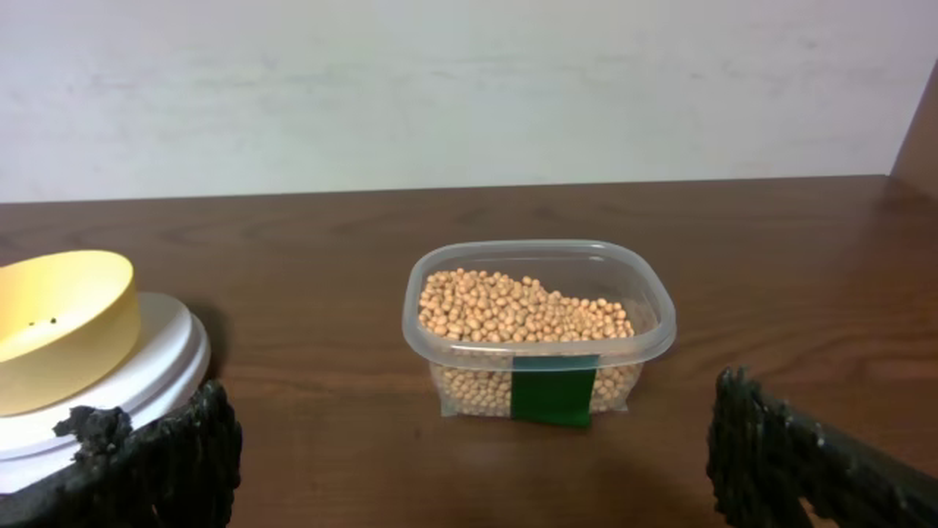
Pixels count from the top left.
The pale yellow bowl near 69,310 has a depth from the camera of 32.1 cm.
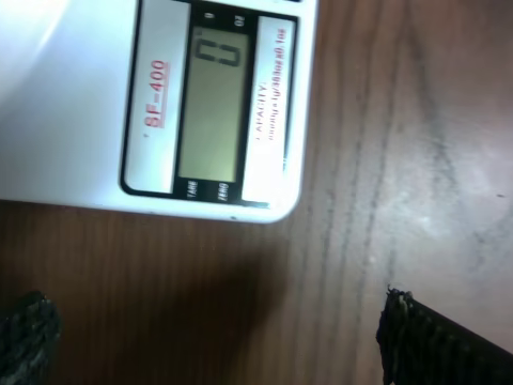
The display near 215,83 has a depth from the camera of 12.0 cm.
